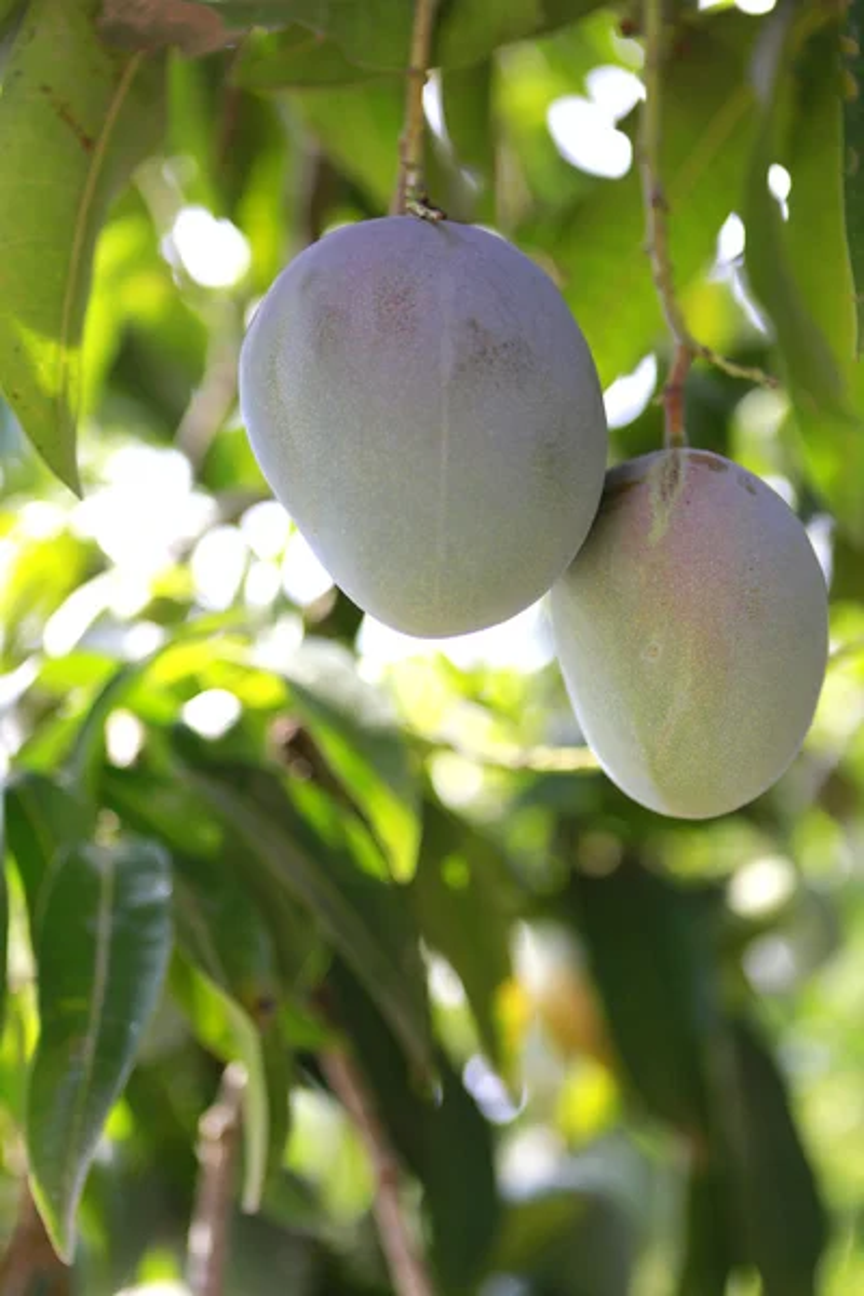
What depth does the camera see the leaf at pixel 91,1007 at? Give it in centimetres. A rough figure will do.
74 cm.
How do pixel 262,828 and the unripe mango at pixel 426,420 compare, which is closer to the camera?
The unripe mango at pixel 426,420.
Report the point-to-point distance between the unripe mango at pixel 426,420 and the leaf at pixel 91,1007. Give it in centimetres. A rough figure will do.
21 cm.
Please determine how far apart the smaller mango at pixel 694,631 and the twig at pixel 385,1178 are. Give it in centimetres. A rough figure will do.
36 cm.
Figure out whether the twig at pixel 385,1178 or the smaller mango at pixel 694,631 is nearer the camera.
The smaller mango.
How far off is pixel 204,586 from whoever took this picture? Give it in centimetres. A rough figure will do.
108 cm.
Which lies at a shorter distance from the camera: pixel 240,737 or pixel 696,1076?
Pixel 240,737.
